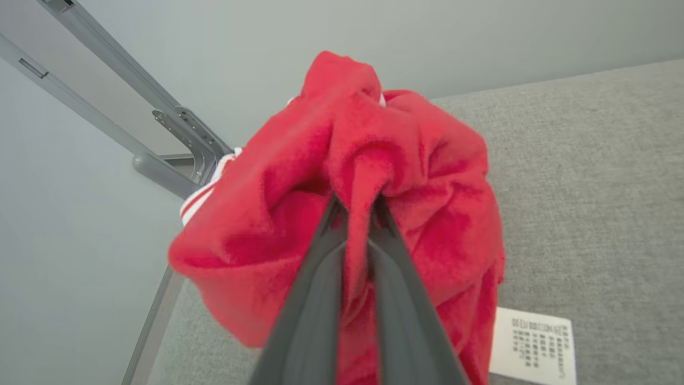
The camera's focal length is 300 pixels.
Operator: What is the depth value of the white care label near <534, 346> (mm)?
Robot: 118 mm
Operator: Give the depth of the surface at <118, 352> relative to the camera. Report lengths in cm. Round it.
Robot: 50 cm
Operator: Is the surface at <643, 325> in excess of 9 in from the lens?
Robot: No
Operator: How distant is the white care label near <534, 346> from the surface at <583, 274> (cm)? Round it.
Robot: 4 cm
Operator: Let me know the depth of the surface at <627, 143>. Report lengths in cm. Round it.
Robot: 15 cm
